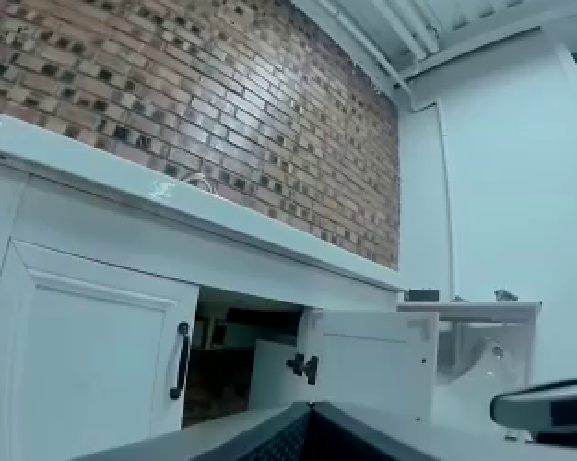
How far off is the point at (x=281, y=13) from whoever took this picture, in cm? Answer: 140.0 centimetres
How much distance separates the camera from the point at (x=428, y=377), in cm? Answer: 36.7 centimetres
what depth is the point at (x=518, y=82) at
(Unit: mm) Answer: 1396 millimetres
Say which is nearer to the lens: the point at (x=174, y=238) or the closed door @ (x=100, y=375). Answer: The closed door @ (x=100, y=375)
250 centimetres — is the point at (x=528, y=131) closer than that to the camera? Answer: Yes
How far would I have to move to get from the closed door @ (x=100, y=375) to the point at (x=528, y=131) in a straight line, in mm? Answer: 2092 millimetres
